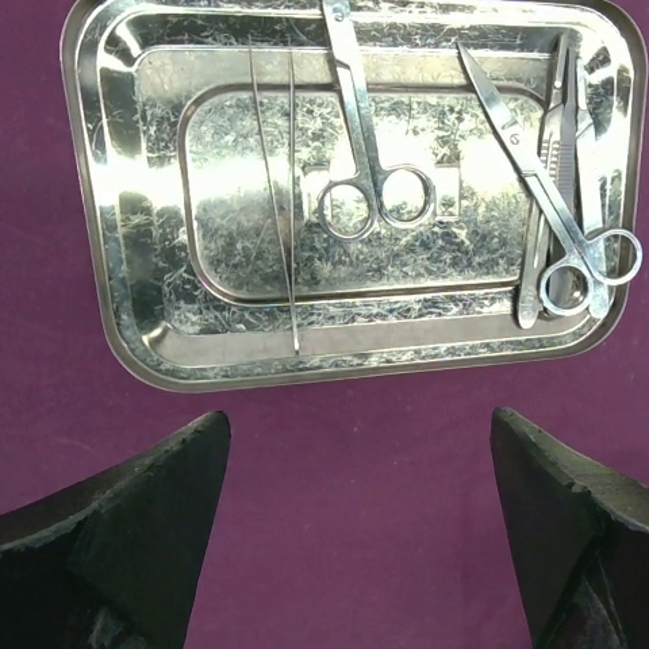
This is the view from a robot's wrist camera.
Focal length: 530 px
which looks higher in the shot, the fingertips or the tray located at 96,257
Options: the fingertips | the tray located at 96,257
the tray located at 96,257
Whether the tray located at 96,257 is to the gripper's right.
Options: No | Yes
No
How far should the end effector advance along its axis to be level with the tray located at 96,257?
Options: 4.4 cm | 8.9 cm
8.9 cm
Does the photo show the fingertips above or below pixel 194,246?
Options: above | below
below
